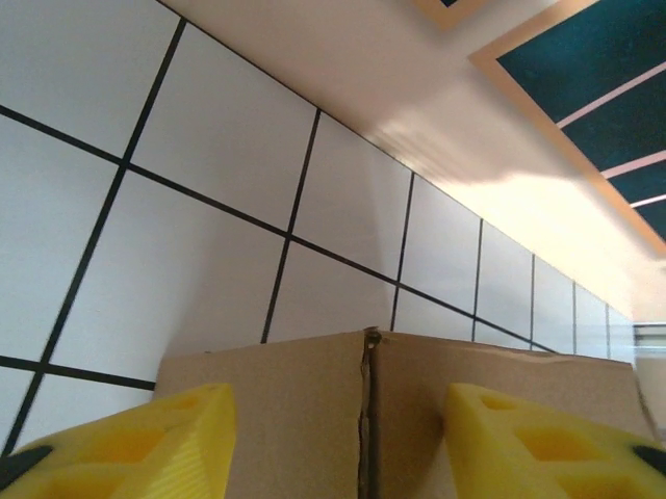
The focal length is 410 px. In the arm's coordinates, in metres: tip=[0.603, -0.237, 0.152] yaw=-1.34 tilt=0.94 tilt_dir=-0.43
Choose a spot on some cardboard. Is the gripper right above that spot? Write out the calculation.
Cardboard: pixel (373, 390)
Going straight down, the gripper lands at: (337, 401)
Gap right in the image ~ 0.005 m
Gap up in the image ~ 0.003 m
Image right, in the arm's axes = (cos(yaw), sin(yaw)) = (cos(-1.34), sin(-1.34)) = (0.229, -0.973)
Image up, in the arm's axes = (-sin(yaw), cos(yaw)) = (0.973, 0.229)
Move = gap right * image right + gap up * image up = 0.005 * (0.229, -0.973) + 0.003 * (0.973, 0.229) = (0.004, -0.004) m
Target = tip + move = (0.603, -0.237) + (0.004, -0.004) = (0.607, -0.241) m
Length of the move = sqrt(0.004**2 + (-0.004)**2) = 0.006 m
Lined up (within 0.02 m)? 0.006 < 0.02, so yes
